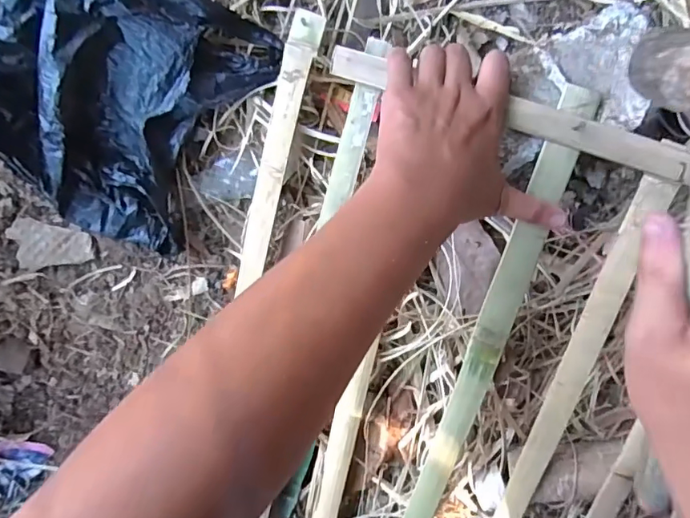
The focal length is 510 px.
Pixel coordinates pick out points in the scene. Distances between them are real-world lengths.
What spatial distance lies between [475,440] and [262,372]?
0.299 metres

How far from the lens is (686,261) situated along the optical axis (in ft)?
0.647

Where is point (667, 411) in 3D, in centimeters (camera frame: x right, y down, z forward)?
(14.0, 6.7, 20.6)

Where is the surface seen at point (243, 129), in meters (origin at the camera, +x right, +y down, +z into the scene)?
(-0.084, -0.110, 0.440)

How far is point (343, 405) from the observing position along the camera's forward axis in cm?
43.8

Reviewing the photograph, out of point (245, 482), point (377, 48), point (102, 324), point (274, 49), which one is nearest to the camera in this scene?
point (245, 482)

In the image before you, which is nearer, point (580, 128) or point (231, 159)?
point (580, 128)

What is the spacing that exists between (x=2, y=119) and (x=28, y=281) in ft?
0.460

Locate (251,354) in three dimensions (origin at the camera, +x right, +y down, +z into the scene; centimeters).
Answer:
(-3.5, 3.6, 20.1)

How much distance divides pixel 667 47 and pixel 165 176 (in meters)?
0.383

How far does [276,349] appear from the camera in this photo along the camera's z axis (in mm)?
204

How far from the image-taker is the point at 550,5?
0.393 m

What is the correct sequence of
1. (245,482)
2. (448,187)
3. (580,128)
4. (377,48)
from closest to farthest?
(245,482) → (448,187) → (580,128) → (377,48)

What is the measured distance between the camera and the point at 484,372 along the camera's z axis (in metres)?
0.378

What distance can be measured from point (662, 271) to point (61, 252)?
47.2 cm

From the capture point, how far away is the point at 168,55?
40.0 cm

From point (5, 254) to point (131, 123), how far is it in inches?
7.18

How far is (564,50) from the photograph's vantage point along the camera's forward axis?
1.104ft

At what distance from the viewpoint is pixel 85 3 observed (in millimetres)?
375

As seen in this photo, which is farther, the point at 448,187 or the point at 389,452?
the point at 389,452

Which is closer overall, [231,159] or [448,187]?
[448,187]

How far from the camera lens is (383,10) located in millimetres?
417

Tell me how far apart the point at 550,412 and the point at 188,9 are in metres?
0.406
